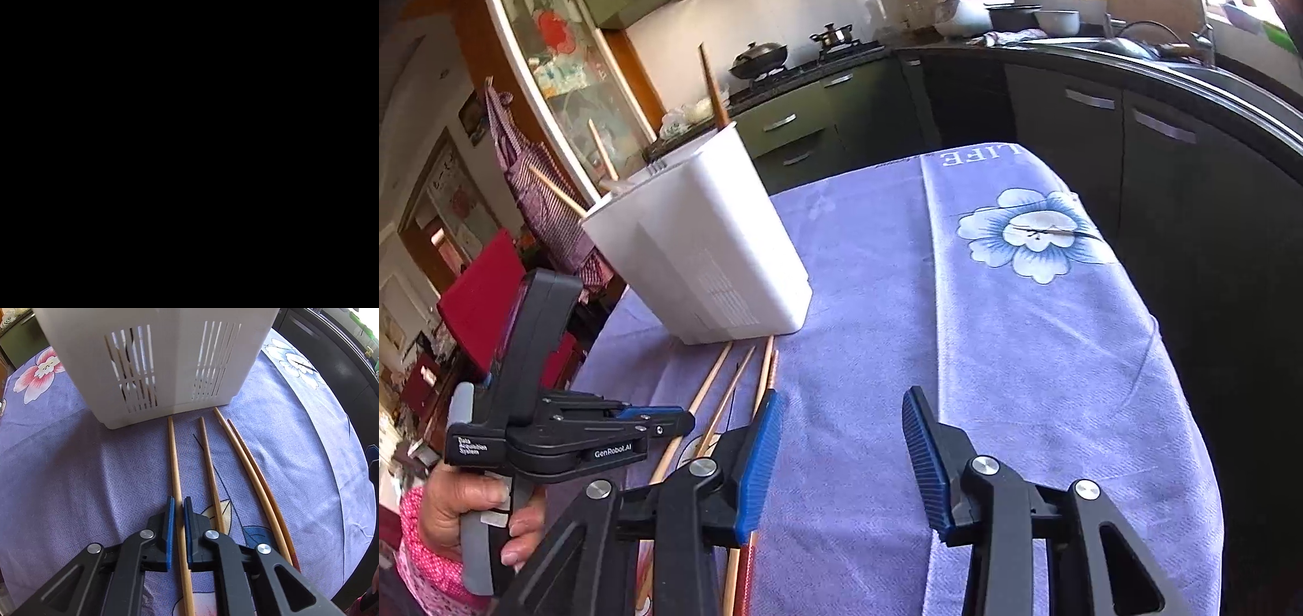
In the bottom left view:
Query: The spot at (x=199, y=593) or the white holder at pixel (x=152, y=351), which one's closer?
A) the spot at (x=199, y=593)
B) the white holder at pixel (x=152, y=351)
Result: B) the white holder at pixel (x=152, y=351)
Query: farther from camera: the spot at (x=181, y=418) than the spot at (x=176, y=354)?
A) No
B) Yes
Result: B) Yes
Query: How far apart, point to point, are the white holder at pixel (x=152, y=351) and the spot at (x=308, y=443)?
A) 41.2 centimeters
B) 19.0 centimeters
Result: B) 19.0 centimeters
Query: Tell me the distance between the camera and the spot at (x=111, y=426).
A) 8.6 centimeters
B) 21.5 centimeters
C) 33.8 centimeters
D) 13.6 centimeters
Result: D) 13.6 centimeters
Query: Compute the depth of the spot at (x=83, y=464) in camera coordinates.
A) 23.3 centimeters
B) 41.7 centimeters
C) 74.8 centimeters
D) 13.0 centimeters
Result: D) 13.0 centimeters
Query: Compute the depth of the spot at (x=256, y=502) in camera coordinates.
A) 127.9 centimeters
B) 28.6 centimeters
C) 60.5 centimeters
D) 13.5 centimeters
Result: D) 13.5 centimeters
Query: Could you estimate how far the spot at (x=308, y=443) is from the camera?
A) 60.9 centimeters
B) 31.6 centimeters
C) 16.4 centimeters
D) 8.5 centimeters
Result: C) 16.4 centimeters
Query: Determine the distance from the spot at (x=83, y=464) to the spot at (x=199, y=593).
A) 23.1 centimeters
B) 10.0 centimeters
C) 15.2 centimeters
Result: C) 15.2 centimeters
